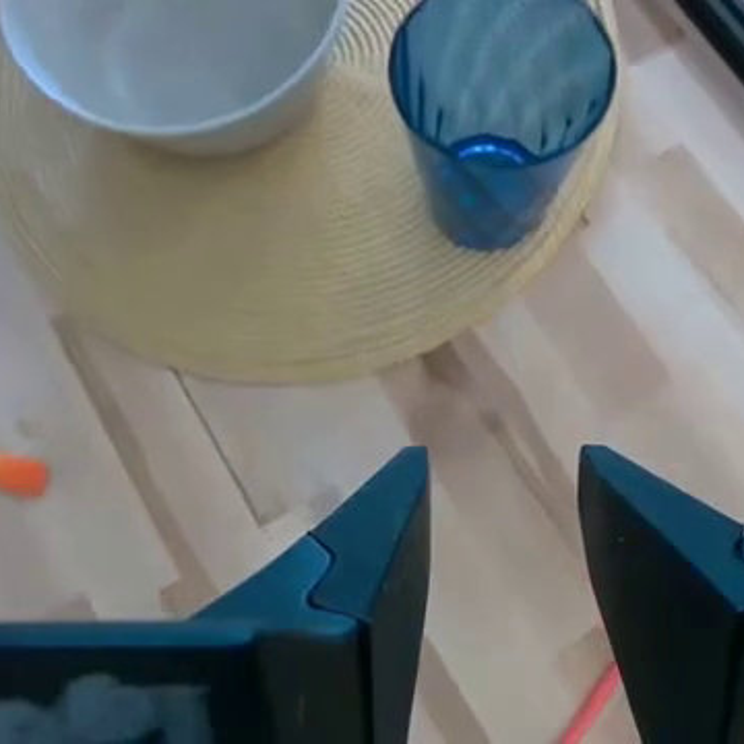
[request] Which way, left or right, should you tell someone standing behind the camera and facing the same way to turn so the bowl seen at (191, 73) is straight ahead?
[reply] left
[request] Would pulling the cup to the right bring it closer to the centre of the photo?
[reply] no
